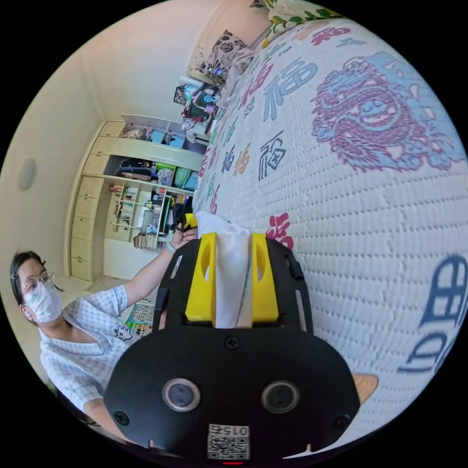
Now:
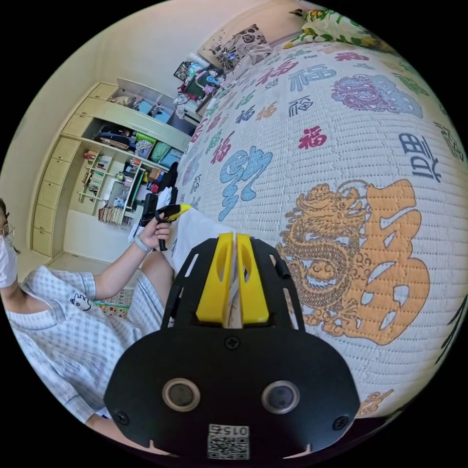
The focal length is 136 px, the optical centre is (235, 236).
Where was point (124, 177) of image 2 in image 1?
[152, 205]
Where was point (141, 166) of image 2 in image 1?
[167, 193]
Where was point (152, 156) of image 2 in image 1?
[175, 182]
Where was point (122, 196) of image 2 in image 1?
[153, 223]
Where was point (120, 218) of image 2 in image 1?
[154, 243]
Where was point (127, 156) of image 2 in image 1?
[152, 186]
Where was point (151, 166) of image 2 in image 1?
[176, 192]
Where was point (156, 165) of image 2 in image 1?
[180, 190]
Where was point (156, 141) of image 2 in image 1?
[176, 168]
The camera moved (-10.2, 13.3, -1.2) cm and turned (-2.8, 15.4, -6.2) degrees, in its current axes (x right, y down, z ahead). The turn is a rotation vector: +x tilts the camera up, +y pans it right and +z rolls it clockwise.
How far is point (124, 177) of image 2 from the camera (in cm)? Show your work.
In image 1: (152, 205)
Lens distortion: too large to triangulate
Estimated depth ~ 164.2 cm
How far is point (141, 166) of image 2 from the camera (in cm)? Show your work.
In image 1: (167, 193)
Lens distortion: too large to triangulate
Estimated depth ~ 169.8 cm
